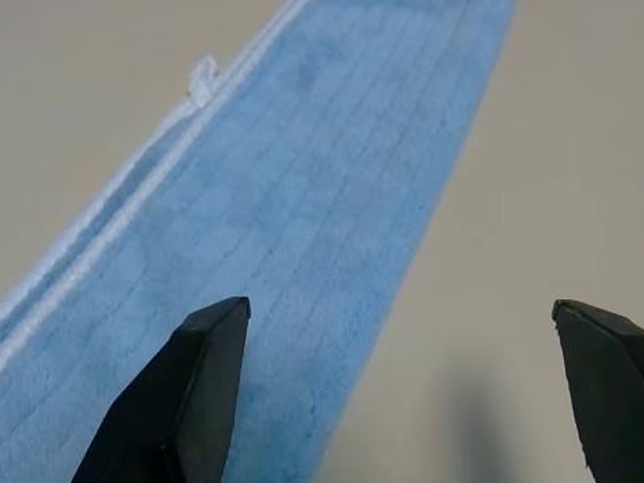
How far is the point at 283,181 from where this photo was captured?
0.23 meters

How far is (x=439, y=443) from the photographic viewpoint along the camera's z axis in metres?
0.17

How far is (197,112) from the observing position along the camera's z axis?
256mm

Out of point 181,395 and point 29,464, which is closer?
point 181,395

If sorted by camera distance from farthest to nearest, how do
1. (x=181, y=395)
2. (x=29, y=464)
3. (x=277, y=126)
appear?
(x=277, y=126) > (x=29, y=464) > (x=181, y=395)

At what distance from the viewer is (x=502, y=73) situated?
0.920ft

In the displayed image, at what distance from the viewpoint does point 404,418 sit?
17.7cm

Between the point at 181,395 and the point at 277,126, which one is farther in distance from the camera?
the point at 277,126

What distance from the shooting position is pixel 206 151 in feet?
0.79

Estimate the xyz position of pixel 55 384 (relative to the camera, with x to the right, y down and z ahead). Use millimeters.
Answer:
(-89, 48, 183)

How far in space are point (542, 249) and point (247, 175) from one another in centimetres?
12.5

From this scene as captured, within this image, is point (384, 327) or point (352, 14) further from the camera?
point (352, 14)

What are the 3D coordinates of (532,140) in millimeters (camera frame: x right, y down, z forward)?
(99, -47, 252)

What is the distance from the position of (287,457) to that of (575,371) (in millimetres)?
97

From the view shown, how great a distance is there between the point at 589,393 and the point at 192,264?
14.7 centimetres

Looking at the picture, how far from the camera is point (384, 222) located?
0.721ft

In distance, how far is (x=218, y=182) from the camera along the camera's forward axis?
0.23 m

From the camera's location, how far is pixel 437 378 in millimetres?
185

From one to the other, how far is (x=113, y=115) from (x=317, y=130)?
10.7 centimetres

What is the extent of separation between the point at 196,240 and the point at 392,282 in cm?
7.7

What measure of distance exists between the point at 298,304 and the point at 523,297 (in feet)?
0.28

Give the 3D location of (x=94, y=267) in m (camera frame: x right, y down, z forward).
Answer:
(-0.085, 0.010, 0.207)

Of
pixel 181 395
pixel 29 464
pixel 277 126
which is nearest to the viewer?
pixel 181 395
